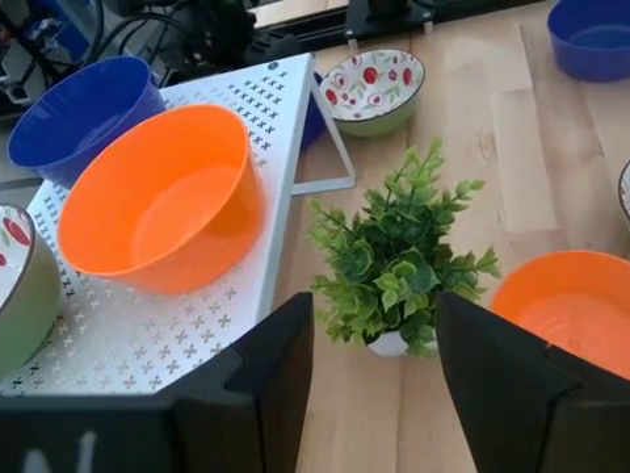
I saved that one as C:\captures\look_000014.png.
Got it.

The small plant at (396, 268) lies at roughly 0.217 m from the camera.
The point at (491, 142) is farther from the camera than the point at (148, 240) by 0.156 m.
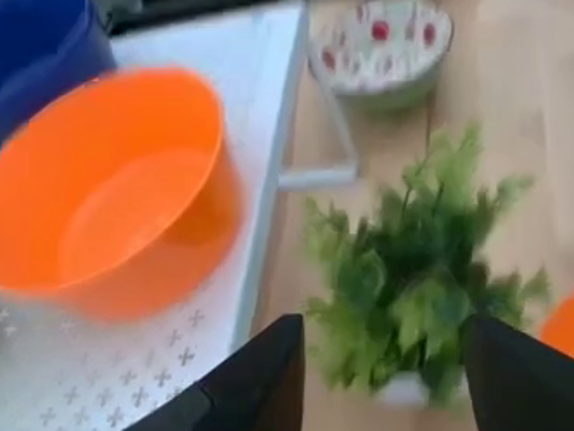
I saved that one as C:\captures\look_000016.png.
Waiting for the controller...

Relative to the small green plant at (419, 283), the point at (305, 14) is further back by 0.130 m.
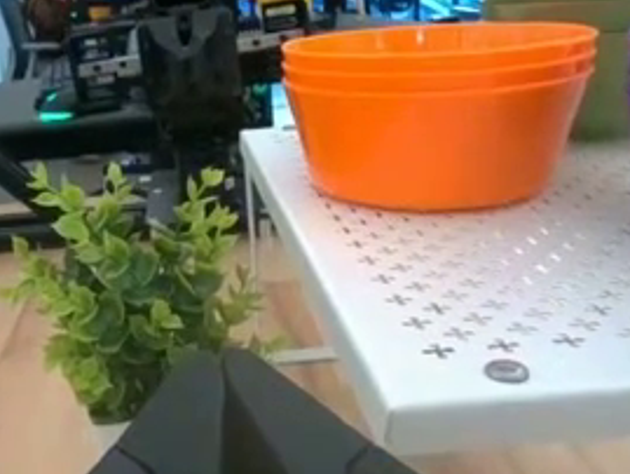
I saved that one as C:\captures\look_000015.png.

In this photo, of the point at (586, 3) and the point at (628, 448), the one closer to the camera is the point at (586, 3).
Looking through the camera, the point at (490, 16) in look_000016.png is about 0.531 m away.
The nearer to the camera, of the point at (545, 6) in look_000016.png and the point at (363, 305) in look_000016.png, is the point at (363, 305) in look_000016.png.
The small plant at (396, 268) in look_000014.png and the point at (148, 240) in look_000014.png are 0.162 m apart.
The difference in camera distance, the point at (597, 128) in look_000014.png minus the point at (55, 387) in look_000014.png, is 0.160 m.
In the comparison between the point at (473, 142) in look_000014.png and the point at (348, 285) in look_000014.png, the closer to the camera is the point at (348, 285) in look_000014.png.
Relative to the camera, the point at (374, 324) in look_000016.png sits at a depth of 0.239 m.
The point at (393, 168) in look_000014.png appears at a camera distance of 0.460 m.
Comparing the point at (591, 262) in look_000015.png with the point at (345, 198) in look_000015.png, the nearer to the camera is the point at (591, 262) in look_000015.png.
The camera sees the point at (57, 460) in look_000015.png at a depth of 0.402 m.
